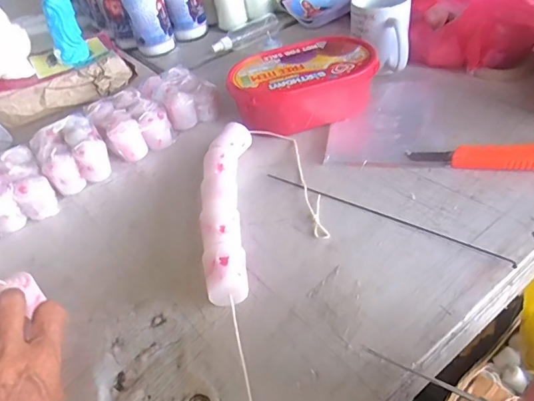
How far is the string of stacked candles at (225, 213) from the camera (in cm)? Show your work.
Edge pixels: (229, 123), (224, 306)
Physical size ≈ 18.6 cm
Apparent size = √((229 - 224)² + (306 - 123)²) = 183 px
Focal length ≈ 430 px
Depth = focal length × physical size / apparent size = 430 × 18.6 / 183 = 43.7 cm
